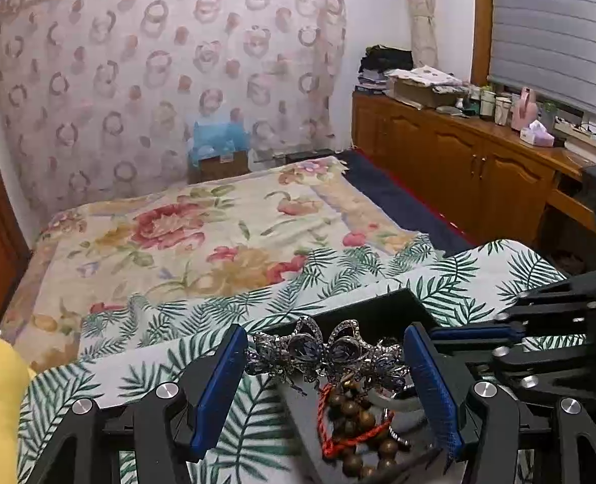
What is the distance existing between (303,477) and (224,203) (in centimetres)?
103.9

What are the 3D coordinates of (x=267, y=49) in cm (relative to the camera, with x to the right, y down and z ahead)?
(-21.9, -121.3, 169.2)

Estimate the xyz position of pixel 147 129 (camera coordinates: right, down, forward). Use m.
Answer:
(-0.930, -0.687, 1.664)

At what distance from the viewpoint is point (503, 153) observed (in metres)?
1.127

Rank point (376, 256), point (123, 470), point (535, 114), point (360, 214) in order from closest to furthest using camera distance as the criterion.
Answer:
point (123, 470) < point (376, 256) < point (360, 214) < point (535, 114)

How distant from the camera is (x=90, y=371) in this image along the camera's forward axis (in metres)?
0.242

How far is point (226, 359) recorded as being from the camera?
9.7cm

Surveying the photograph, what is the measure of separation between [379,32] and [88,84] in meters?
1.970

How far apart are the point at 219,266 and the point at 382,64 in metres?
1.741

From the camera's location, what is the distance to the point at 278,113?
1.935 m

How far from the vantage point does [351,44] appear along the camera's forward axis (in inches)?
72.96

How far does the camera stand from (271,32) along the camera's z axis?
163.3 centimetres

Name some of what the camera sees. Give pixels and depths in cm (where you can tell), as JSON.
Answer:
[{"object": "floral bed cover", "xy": [206, 240], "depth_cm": 93.8}, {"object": "red cord", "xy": [375, 430]}, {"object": "black jewelry box", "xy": [312, 455]}, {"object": "silver bangle", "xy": [398, 402]}]

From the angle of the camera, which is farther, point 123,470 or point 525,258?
point 525,258

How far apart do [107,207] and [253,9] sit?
1.427m

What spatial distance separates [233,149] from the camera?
71.68 inches

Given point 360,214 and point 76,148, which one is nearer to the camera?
point 360,214

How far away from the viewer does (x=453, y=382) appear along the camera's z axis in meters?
0.075
